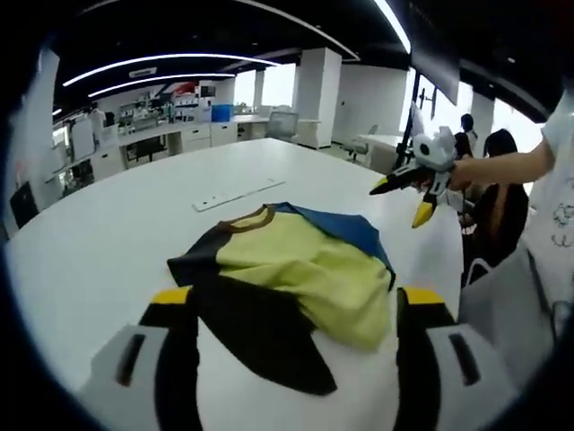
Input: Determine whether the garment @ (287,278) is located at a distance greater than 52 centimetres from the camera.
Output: no
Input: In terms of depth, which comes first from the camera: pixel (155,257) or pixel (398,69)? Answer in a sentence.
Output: Between pixel (398,69) and pixel (155,257), the nearer to the camera turns out to be pixel (155,257).
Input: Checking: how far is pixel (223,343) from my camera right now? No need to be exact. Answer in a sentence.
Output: The depth of pixel (223,343) is 18 centimetres.
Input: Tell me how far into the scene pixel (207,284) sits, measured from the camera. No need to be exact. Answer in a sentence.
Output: Pixel (207,284) appears at a camera distance of 24 centimetres.
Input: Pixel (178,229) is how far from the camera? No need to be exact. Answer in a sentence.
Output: The depth of pixel (178,229) is 36 centimetres.
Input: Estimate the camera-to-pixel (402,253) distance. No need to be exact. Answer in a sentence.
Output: Measured from the camera, pixel (402,253) is 36 centimetres away.
